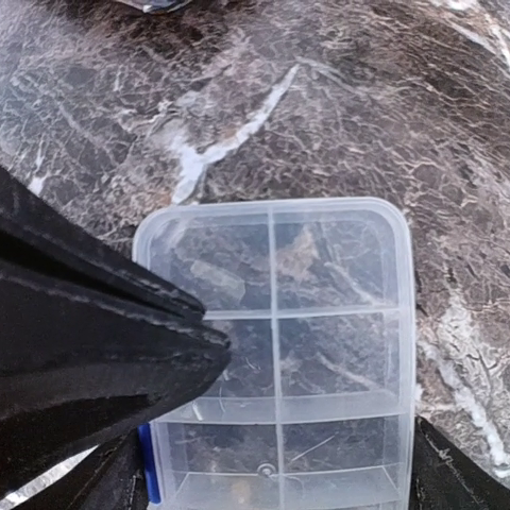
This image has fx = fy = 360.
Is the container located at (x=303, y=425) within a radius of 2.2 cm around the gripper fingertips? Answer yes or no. Yes
